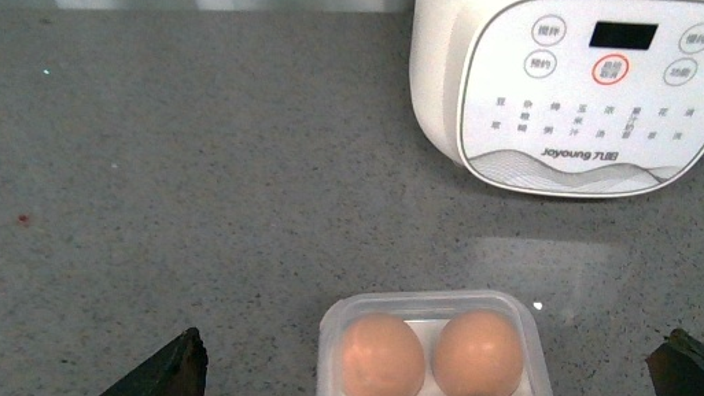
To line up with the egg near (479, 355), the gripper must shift right.
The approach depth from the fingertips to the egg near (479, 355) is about 4.1 inches.
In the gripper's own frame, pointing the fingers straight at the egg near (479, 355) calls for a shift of 1.4 inches to the right and 3.8 inches down.
